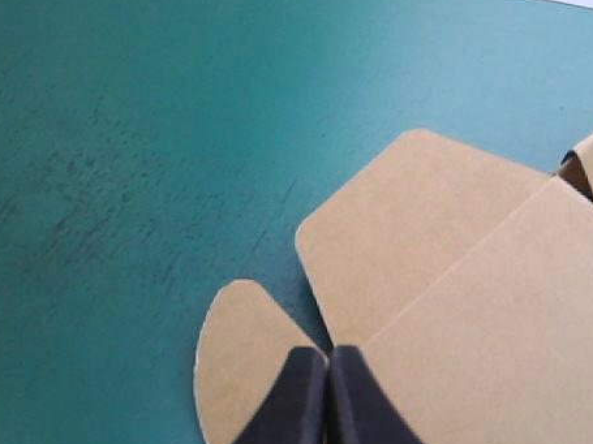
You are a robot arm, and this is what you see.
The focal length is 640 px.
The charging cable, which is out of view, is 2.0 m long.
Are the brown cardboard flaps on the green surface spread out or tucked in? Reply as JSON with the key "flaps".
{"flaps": "spread out"}
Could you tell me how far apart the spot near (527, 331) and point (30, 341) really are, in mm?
329 mm.
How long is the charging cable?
2.0 m
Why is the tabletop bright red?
It isn't red; it's teal green.
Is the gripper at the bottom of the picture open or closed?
The gripper looks closed, with its two dark fingers together.
